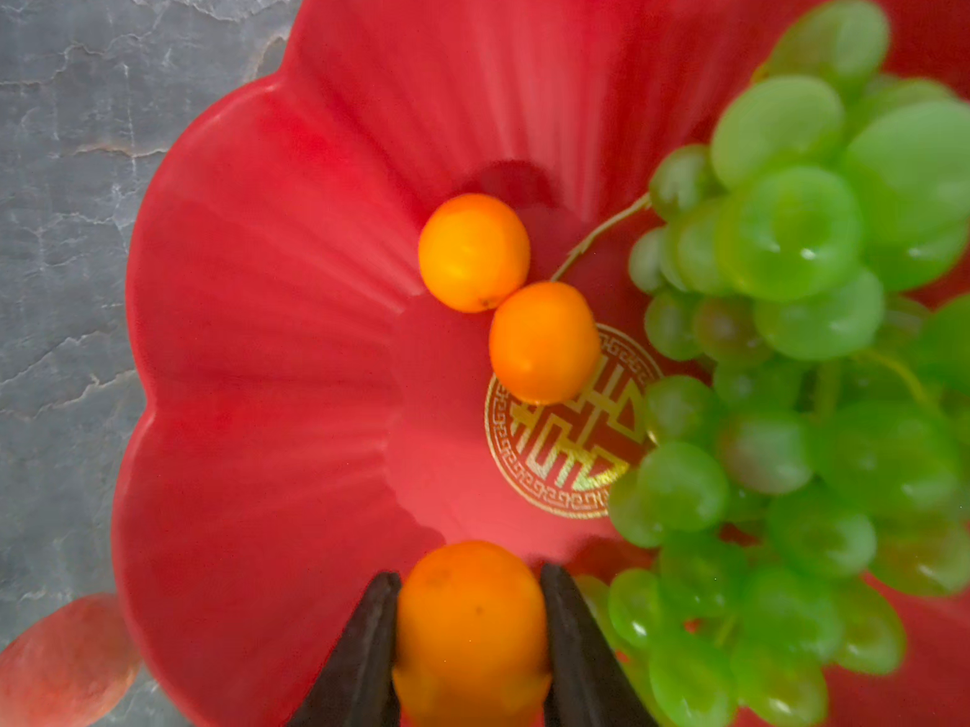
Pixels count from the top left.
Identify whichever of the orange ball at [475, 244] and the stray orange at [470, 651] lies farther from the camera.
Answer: The orange ball is further.
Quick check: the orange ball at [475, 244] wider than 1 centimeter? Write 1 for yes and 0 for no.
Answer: 1
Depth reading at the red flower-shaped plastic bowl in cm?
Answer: It's roughly 14.0 centimeters from the lens.
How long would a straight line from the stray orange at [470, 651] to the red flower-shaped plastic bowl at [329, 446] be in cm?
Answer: Approximately 8.3 centimeters.
